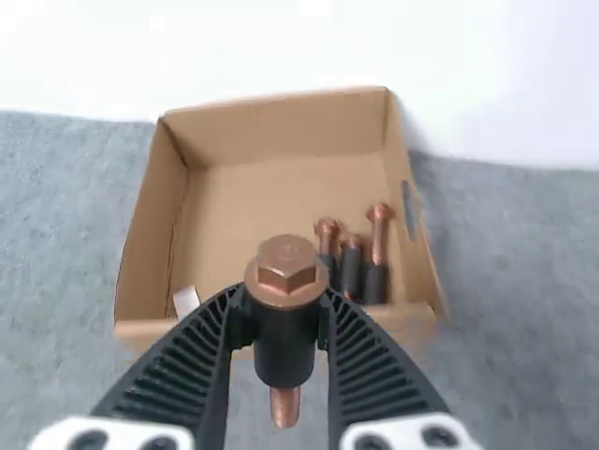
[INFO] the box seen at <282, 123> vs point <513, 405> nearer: point <513, 405>
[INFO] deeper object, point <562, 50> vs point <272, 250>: point <562, 50>
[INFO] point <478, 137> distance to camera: 36 cm
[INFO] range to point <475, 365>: 28 cm
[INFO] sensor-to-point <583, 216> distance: 34 cm
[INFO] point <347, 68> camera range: 34 cm
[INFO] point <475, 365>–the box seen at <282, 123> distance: 24 cm
